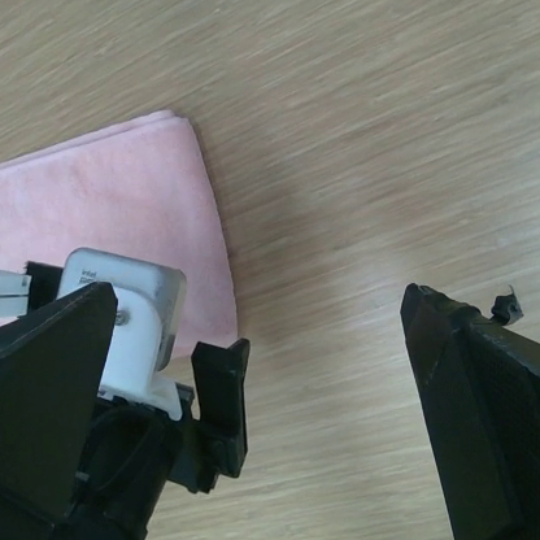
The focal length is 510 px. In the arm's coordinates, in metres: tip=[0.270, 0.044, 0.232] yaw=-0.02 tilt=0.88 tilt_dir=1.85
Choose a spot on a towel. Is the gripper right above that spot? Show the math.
Towel: pixel (123, 190)
Spot straight below the gripper: (366, 249)
Offset right in the picture ≈ -0.186 m
Offset up in the picture ≈ 0.042 m
Picture right, in the arm's axes = (cos(yaw), sin(yaw)) = (cos(-0.02), sin(-0.02)) = (1.000, -0.020)
Picture up, in the arm's axes = (-sin(yaw), cos(yaw)) = (0.020, 1.000)
Move = offset right × picture right + offset up × picture up = -0.186 × (1.000, -0.020) + 0.042 × (0.020, 1.000) = (-0.185, 0.046) m
New position = tip + move = (0.270, 0.044) + (-0.185, 0.046) = (0.085, 0.090) m
Length of the move = √((-0.185)² + 0.046²) = 0.191 m
Lined up (within 0.02 m)? 0.191 ≥ 0.02, so no
